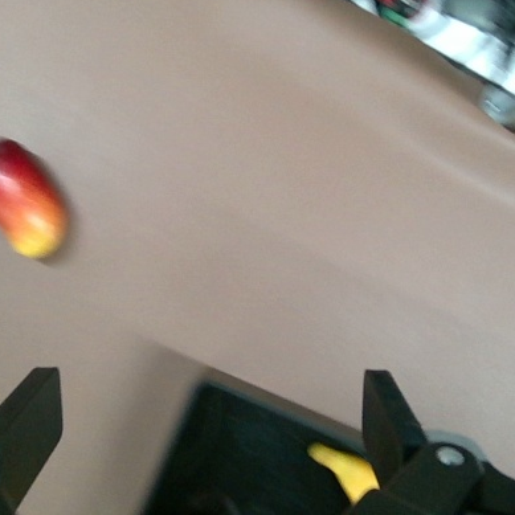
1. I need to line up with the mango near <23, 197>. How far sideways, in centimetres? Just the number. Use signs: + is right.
-20.0
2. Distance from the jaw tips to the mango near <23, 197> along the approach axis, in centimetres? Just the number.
32.6
